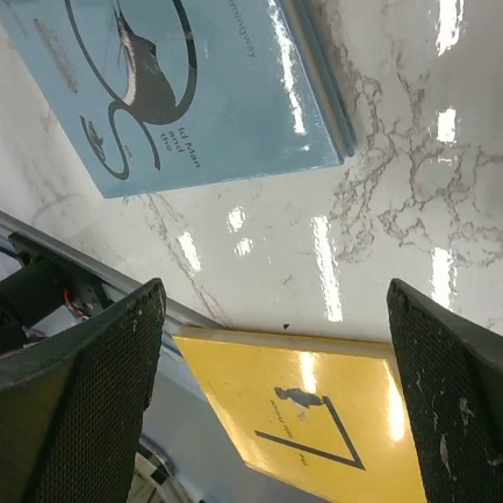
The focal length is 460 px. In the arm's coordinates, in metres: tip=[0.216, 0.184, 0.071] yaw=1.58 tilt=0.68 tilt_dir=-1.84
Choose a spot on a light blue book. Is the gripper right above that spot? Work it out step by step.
Light blue book: pixel (174, 60)
Spot straight below the gripper: (372, 194)
Offset right in the picture ~ -0.095 m
Offset up in the picture ~ 0.040 m
Picture right, in the arm's axes = (cos(yaw), sin(yaw)) = (cos(1.58), sin(1.58)) = (-0.009, 1.000)
Picture up, in the arm's axes = (-sin(yaw), cos(yaw)) = (-1.000, -0.009)
Move = offset right * picture right + offset up * picture up = -0.095 * (-0.009, 1.000) + 0.040 * (-1.000, -0.009) = (-0.039, -0.095) m
New position = tip + move = (0.216, 0.184) + (-0.039, -0.095) = (0.177, 0.089) m
Distance to move = sqrt((-0.039)**2 + (-0.095)**2) = 0.103 m
Lined up (within 0.02 m)? 0.103 >= 0.02, so no
